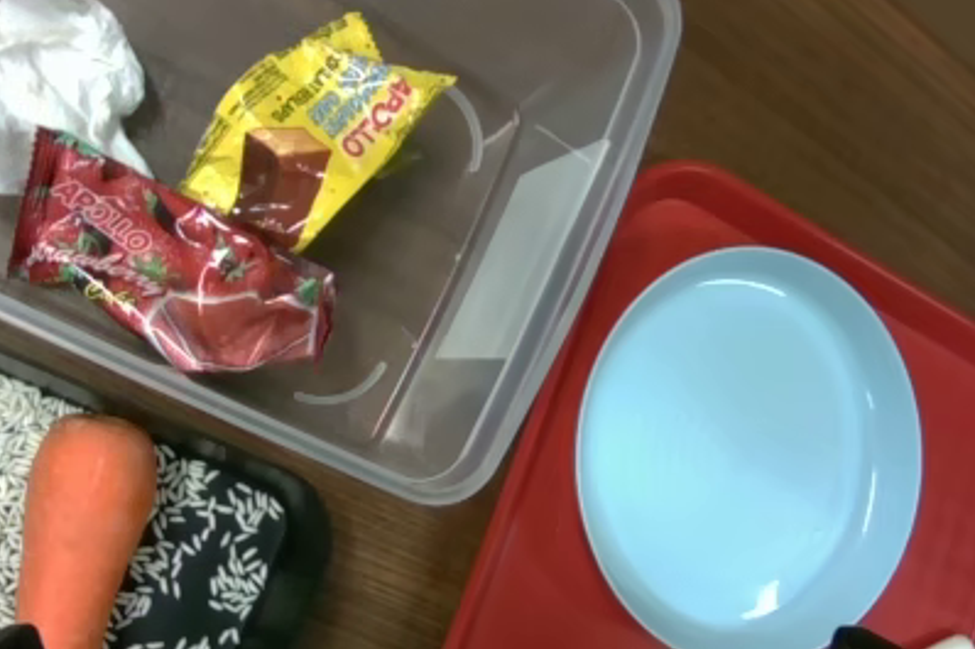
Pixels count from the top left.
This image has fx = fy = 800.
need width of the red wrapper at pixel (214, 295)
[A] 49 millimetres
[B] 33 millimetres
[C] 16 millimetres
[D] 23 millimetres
A
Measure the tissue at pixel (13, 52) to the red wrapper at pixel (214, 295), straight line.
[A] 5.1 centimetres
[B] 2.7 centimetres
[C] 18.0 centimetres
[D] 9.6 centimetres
D
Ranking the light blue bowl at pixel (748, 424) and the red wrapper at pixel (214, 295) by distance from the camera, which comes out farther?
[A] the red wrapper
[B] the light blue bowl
B
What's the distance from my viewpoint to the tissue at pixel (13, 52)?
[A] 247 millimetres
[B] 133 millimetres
A
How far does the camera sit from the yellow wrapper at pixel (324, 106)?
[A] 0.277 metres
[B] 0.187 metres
A
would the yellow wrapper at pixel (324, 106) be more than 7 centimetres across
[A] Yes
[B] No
B
